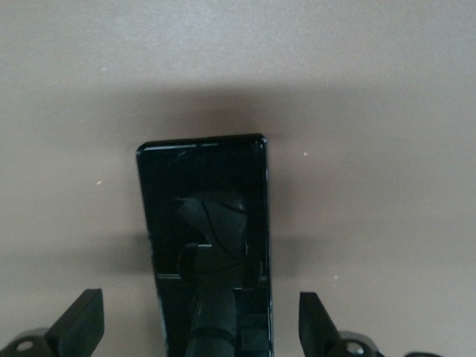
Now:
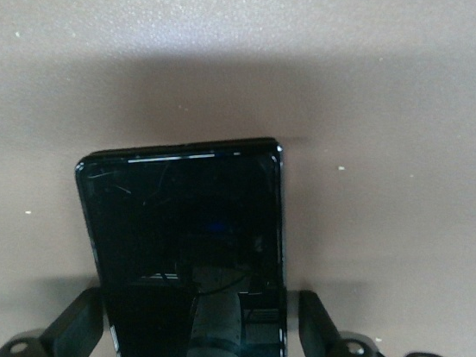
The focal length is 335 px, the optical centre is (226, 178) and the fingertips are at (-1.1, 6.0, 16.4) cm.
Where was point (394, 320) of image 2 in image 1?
[346, 264]
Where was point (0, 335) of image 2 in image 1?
[67, 290]
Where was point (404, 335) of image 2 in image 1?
[354, 274]
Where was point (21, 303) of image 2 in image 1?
[88, 255]
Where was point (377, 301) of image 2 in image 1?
[333, 251]
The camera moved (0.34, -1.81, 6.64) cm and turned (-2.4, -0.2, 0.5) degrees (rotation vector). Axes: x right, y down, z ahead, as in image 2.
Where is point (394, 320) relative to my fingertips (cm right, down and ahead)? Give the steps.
In image 1: (346, 264)
Lens distortion: small
With the camera's turn undone = (346, 264) rotated by (2.4, 0.2, -0.5) degrees = (347, 248)
Shift in y = 248 - 320 = -72 px
Pixels from centre = 248 - 178 = 70 px
Depth = (focal length · move down - pixels from centre · move ahead) / shift = (335 · (-1.81) - 70 · 6.64) / (-72) = (-606.35 - 464.8) / (-72) = -1071.15 / (-72) = 14.9 cm
Right of the camera ≈ 7.6 cm
Down from the camera ≈ 6.4 cm
Offset = (right, down, depth) - fingertips = (7.6, 6.4, 14.9) - (-1.1, 6.0, 16.4) = (8.7, 0.4, -1.5) cm
Would the fingertips close on that exact spot? no
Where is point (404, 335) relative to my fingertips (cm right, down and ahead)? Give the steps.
In image 1: (354, 274)
Lens distortion: small
With the camera's turn undone = (354, 274) rotated by (2.4, 0.2, -0.5) degrees = (355, 258)
Shift in y = 258 - 335 = -77 px
Pixels from centre = 258 - 178 = 80 px
Depth = (focal length · move down - pixels from centre · move ahead) / shift = (335 · (-1.81) - 80 · 6.64) / (-77) = (-606.35 - 531.2) / (-77) = -1137.55 / (-77) = 14.8 cm
Right of the camera ≈ 8.0 cm
Down from the camera ≈ 7.0 cm
Offset = (right, down, depth) - fingertips = (8.0, 7.0, 14.8) - (-1.1, 6.0, 16.4) = (9.1, 1.0, -1.6) cm
Would the fingertips close on that exact spot? no
